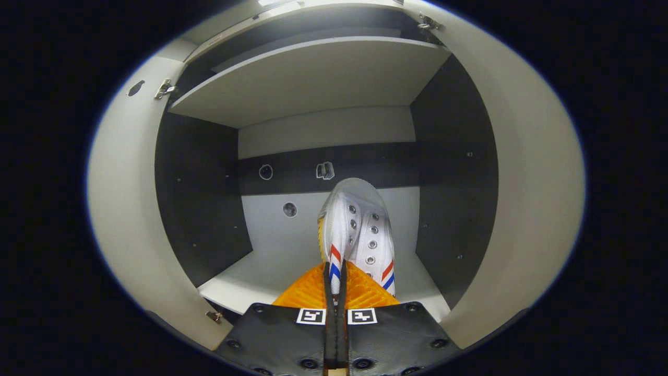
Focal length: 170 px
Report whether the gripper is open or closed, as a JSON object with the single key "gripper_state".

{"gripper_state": "closed"}

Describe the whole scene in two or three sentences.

A wide-angle view looks into an open cabinet with pale shelves, dark side panels and doors swung out to either side. In front of it, a gripper with orange fingers and two black-and-white square markers is at a white sneaker with red and blue stripes. The rest of the cabinet looks mostly empty, with a few round holes in the back.

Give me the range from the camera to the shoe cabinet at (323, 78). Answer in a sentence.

It's about 225 mm away.

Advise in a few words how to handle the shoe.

Grip firmly, keeping the sole level.

